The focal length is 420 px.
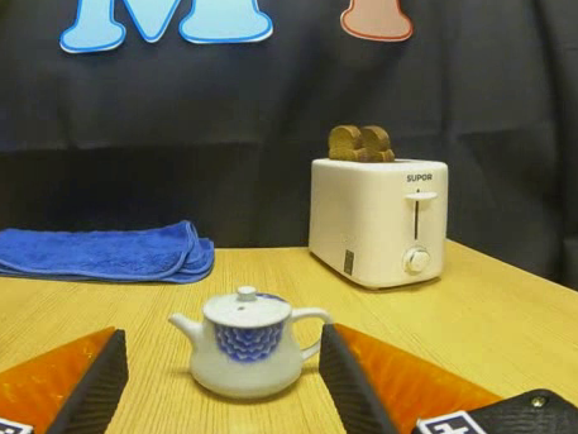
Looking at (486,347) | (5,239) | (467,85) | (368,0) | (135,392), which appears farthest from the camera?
(467,85)

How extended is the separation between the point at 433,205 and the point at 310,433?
318mm

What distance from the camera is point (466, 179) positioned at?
2.343 feet

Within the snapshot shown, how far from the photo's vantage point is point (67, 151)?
0.55 meters

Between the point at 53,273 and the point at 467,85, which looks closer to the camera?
the point at 53,273

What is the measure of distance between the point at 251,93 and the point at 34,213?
0.42 meters

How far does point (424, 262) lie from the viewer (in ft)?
1.49

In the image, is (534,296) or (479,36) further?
(479,36)

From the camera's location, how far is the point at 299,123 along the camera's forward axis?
0.63 meters

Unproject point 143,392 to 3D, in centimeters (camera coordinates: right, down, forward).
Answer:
(-9.6, 14.7, 25.1)

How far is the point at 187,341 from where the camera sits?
0.34m

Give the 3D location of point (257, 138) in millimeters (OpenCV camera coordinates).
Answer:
(-48, -138, 616)

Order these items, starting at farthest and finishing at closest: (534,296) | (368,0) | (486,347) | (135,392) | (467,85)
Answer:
(467,85) > (368,0) > (534,296) > (486,347) > (135,392)

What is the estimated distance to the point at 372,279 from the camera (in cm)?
46.2

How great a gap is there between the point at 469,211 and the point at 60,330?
0.70 meters

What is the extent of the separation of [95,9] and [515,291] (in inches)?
29.78

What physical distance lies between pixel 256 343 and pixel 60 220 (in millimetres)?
497

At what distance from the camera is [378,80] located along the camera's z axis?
65.1 centimetres

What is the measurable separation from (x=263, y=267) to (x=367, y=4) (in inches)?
21.09

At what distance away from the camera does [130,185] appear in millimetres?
593

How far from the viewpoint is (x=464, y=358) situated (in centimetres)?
30.2

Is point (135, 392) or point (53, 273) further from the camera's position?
point (53, 273)

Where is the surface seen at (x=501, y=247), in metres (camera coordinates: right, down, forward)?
(0.427, 0.082, 0.731)
